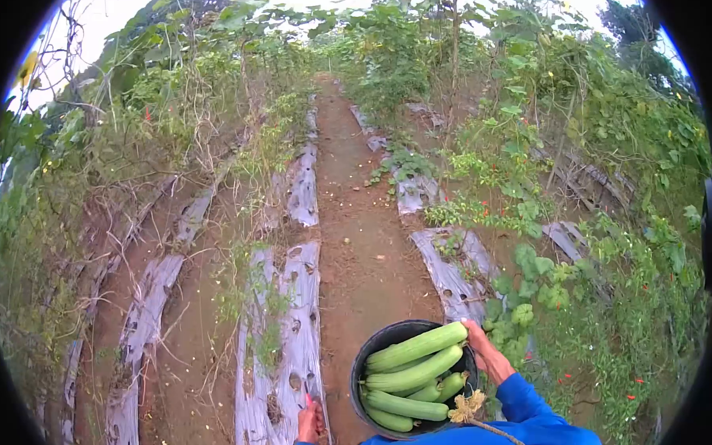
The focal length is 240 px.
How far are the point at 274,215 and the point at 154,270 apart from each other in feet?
4.79

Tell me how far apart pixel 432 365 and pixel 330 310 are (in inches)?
46.55

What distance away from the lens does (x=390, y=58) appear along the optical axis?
265.6cm

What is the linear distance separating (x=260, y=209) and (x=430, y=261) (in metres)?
1.27

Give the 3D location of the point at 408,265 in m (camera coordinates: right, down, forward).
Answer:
(0.418, 0.336, 1.869)

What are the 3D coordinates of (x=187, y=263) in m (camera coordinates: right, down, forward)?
(-1.631, 0.380, 1.895)

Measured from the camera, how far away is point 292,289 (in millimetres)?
1624

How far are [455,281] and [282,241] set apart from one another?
4.526 ft

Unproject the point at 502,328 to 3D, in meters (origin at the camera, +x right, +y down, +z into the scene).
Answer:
(0.741, 0.523, 0.966)

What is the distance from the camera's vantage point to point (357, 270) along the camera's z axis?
189.4 centimetres

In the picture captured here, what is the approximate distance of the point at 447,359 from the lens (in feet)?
1.55

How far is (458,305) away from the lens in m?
1.44

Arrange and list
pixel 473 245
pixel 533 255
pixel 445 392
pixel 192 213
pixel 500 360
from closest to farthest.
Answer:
pixel 500 360, pixel 445 392, pixel 533 255, pixel 473 245, pixel 192 213

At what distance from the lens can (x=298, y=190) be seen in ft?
8.50

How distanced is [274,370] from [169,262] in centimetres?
164.7

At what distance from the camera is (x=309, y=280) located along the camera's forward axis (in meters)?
1.70

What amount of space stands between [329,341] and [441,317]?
0.76 metres

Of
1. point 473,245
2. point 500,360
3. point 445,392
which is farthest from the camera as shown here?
point 473,245

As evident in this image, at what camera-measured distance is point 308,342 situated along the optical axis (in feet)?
4.29

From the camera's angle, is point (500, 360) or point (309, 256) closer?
point (500, 360)

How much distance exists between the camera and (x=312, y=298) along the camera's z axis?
1564 mm

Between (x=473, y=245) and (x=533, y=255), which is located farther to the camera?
(x=473, y=245)

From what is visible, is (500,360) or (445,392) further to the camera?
(445,392)
